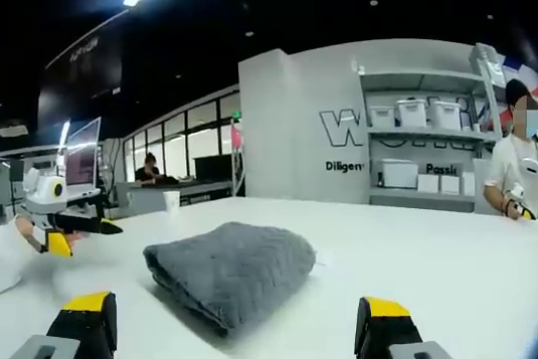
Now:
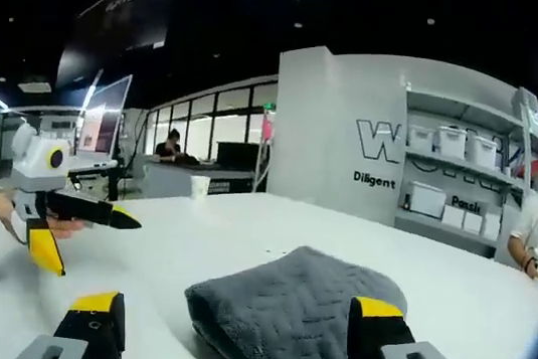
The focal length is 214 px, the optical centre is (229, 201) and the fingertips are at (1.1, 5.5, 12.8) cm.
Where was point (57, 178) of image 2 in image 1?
[60, 203]
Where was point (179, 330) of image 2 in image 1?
[149, 286]
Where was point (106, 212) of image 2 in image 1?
[97, 224]
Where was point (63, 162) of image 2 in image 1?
[63, 192]
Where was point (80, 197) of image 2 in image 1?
[78, 216]
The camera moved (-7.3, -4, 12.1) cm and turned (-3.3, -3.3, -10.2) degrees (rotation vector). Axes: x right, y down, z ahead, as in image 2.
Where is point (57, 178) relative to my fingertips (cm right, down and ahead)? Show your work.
In image 1: (60, 203)
Lens distortion: too large to triangulate
Estimated depth: about 21.1 cm
Right of the camera: about -22.4 cm
Down from the camera: about -3.0 cm
Offset = (right, down, depth) - fingertips = (-22.4, -3.0, 21.1) - (1.1, 5.5, 12.8) = (-23.5, -8.5, 8.3) cm
Would closing now pinch that exact spot? no
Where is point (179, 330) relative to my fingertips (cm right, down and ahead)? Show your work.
In image 1: (149, 286)
Lens distortion: too large to triangulate
Estimated depth: about 18.3 cm
Right of the camera: about -5.0 cm
Down from the camera: about 13.0 cm
Offset = (right, down, depth) - fingertips = (-5.0, 13.0, 18.3) - (1.1, 5.5, 12.8) = (-6.1, 7.5, 5.5) cm
Would closing now pinch that exact spot? no
